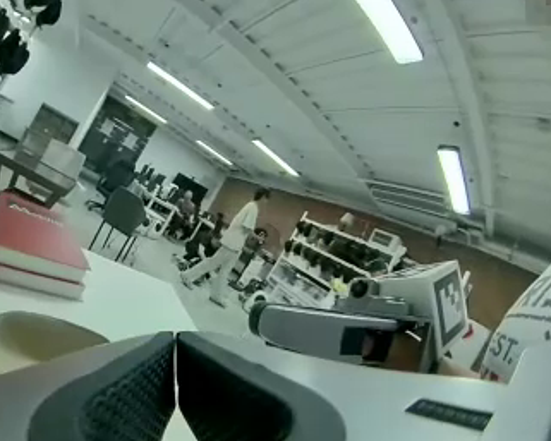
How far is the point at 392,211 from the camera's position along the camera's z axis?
4.402m

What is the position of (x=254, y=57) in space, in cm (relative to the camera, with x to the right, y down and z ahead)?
(-11.4, -176.4, 258.9)

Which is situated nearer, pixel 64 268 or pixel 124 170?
pixel 64 268

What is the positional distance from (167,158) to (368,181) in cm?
346.7

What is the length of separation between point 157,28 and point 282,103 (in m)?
2.025

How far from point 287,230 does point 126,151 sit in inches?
129.05

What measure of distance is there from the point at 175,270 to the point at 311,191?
2.850 metres

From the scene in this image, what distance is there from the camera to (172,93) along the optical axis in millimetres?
3944

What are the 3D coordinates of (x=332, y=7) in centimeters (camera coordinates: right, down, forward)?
(57.4, -161.0, 177.5)

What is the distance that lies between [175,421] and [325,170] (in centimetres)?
493.4

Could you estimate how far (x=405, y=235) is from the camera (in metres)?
4.178

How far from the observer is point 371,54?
6.948ft

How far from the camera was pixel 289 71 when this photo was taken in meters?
2.833

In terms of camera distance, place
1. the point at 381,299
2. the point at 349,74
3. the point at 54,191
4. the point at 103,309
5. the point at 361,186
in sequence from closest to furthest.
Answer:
the point at 381,299, the point at 103,309, the point at 54,191, the point at 349,74, the point at 361,186

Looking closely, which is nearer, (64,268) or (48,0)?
(64,268)

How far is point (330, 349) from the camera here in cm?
18.3

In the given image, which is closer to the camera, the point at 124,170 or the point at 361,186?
the point at 124,170

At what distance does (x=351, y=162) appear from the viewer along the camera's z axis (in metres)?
4.038

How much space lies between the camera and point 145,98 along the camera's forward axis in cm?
377.9

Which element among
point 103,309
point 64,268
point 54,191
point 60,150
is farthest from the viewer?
point 60,150

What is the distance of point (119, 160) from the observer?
151.53 inches

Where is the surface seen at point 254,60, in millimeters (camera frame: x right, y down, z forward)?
(-118, -1727, 2600)

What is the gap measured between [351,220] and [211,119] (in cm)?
296.1
